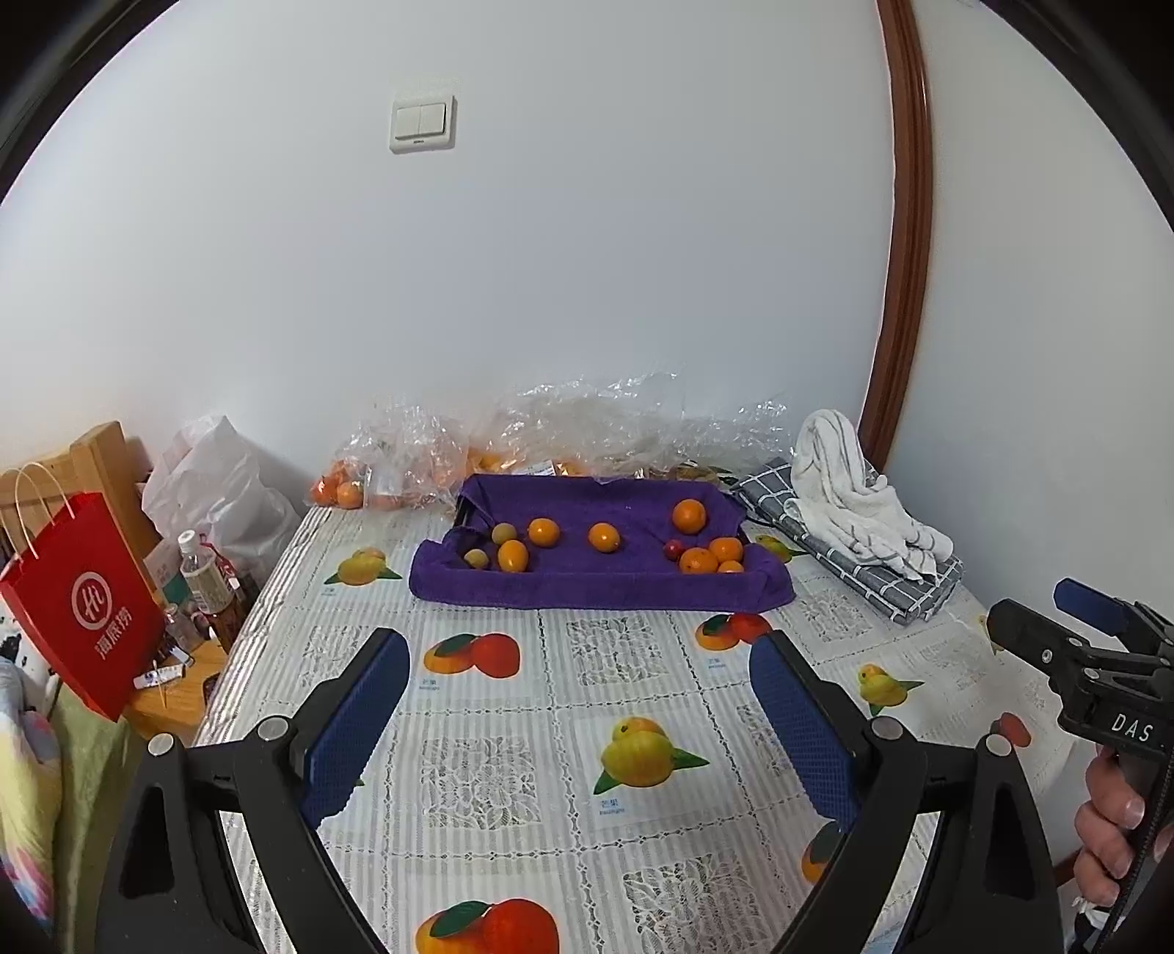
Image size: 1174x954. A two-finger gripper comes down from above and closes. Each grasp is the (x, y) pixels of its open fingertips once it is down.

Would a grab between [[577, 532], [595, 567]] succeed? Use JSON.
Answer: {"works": false, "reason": "slips"}

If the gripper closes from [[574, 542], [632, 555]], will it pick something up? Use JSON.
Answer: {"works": true}

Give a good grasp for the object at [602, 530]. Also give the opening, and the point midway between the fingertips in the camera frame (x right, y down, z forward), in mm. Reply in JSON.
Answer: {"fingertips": [[580, 543], [627, 551]], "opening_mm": 53, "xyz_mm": [26, 42, 507]}

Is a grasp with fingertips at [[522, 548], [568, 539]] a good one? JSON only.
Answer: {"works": true}

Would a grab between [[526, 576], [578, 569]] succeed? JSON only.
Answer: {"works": false, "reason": "misses"}

